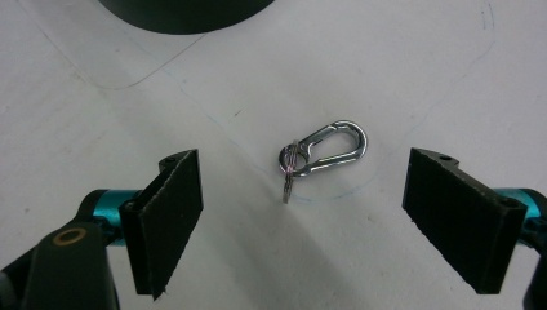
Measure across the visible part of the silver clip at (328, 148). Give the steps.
Actual size ≈ 4.7 cm
Opposite edges: (286, 175), (360, 129)
Apparent size = √((360 − 286)² + (175 − 129)²) = 87 px
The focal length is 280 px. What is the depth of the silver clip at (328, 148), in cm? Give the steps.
Depth = focal length × actual size ÷ apparent size = 280 × 4.7 ÷ 87 = 15.1 cm
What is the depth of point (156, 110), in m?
0.16
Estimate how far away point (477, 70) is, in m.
0.16
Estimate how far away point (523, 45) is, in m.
0.17
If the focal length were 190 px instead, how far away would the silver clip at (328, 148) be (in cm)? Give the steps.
Depth = focal length × actual size ÷ apparent size = 190 × 4.7 ÷ 87 = 10.3 cm
